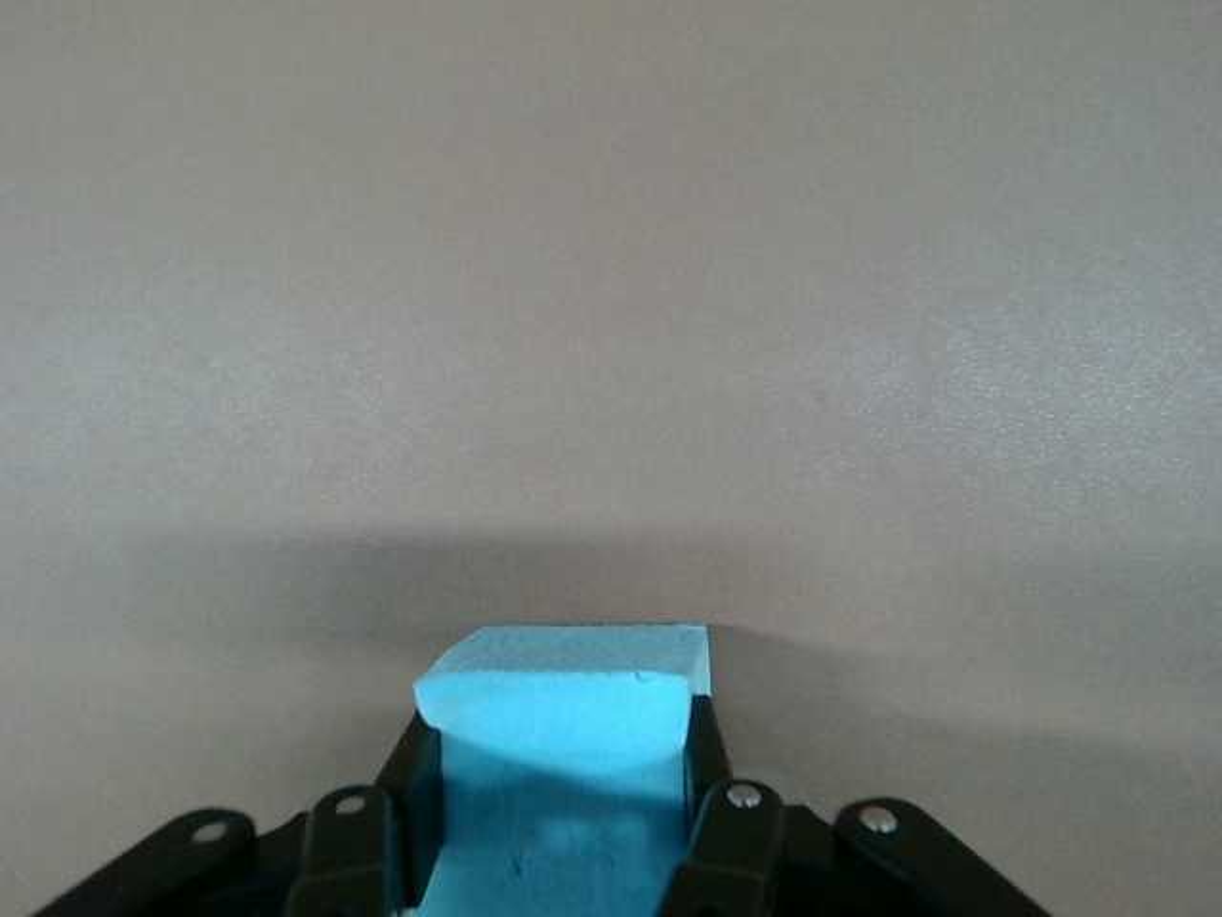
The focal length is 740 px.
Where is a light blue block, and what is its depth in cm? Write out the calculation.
Location: (562, 721)
Edge pixels: (443, 770), (682, 770)
Size in pixels = 682 - 443 = 239 px
Physical size ~ 4.4 cm
Distance from the camera = focal length * physical size / size in pixels = 740 * 4.4 / 239 = 13.6 cm
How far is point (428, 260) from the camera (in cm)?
21.2
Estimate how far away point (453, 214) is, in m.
0.211
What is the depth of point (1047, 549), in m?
0.180
